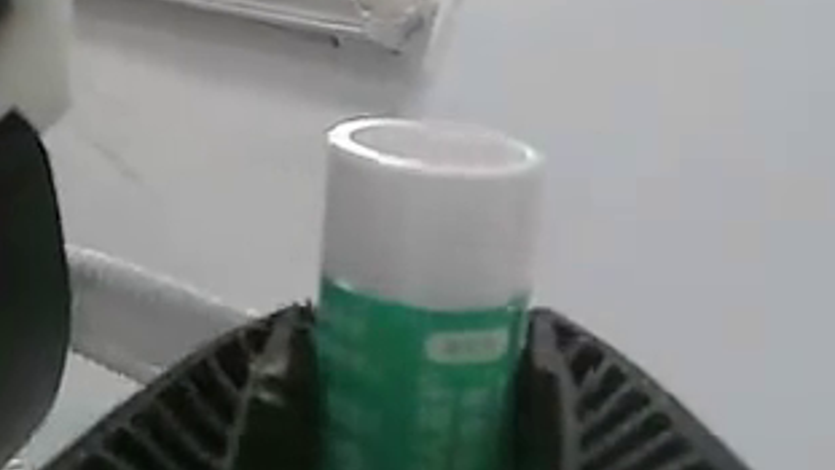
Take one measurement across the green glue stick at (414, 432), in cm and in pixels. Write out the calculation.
Physical size ≈ 1.7 cm
Edge pixels: (327, 426), (506, 440)
Apparent size = √((506 - 327)² + (440 - 426)²) = 180 px
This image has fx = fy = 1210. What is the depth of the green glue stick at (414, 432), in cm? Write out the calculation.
Depth = focal length × physical size / apparent size = 1210 × 1.7 / 180 = 11.4 cm
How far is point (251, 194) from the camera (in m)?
0.70
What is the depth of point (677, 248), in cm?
52.6
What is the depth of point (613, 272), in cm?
54.1
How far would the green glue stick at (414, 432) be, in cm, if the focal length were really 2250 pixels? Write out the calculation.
Depth = focal length × physical size / apparent size = 2250 × 1.7 / 180 = 21.2 cm
